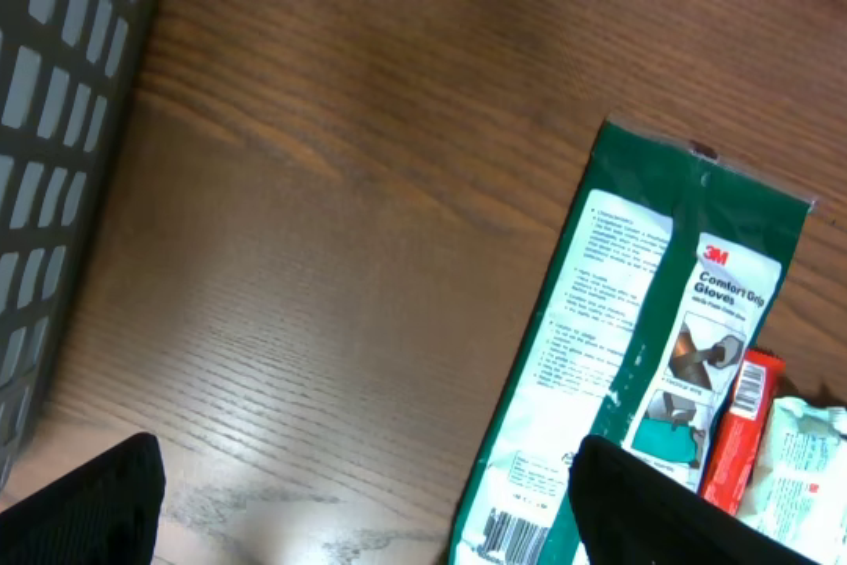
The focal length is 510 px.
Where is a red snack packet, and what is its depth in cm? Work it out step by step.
Location: (744, 421)
Opposite edges: (722, 424), (759, 437)
Apparent span = √((759 − 722)² + (437 − 424)²) = 39 px
Actual span ≈ 2.2 cm
Distance from the camera = focal length × actual span ÷ apparent span = 510 × 2.2 ÷ 39 = 28.8 cm
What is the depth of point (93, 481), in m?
0.08
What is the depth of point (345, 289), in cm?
29.8
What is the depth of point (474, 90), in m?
0.29
